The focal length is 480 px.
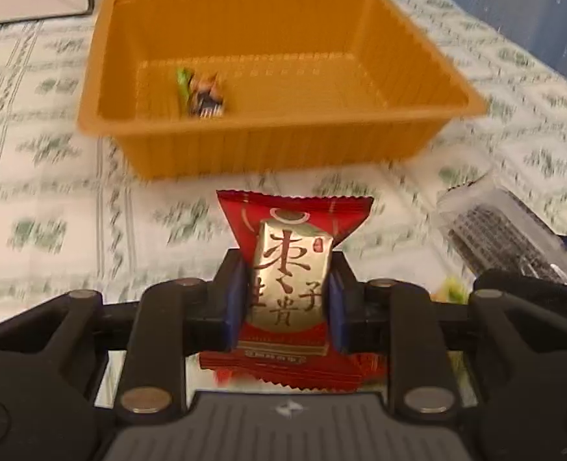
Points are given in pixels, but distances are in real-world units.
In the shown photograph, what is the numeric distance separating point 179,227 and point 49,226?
0.280 feet

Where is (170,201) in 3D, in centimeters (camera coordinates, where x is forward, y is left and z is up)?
(31.4, 7.4, 1.8)

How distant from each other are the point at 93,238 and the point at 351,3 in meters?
0.328

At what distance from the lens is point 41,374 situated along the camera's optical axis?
0.066 meters

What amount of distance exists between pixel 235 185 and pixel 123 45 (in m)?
0.171

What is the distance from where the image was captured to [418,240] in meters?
0.309

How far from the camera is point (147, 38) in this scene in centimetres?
40.8

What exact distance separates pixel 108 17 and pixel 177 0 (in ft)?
0.252

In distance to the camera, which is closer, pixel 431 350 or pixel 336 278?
pixel 431 350

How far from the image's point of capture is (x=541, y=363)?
6.8 centimetres

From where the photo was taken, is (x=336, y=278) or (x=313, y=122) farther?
(x=313, y=122)

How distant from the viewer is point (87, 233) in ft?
0.938

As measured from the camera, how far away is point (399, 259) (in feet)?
0.972

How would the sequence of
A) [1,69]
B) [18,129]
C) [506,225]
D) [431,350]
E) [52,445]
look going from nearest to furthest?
[52,445] < [431,350] < [506,225] < [18,129] < [1,69]

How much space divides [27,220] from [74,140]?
8.6 cm

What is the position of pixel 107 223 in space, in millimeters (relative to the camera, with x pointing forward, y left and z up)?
(294, 111, 2)

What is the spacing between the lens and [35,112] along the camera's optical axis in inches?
14.15

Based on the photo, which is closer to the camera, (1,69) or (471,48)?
(1,69)

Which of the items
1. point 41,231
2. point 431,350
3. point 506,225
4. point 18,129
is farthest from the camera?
point 18,129

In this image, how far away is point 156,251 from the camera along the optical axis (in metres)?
0.284

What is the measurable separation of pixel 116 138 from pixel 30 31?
0.306 meters

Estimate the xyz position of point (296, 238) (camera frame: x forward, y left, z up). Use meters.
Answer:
(0.143, -0.004, -0.002)

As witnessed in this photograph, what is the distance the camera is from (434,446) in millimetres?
56
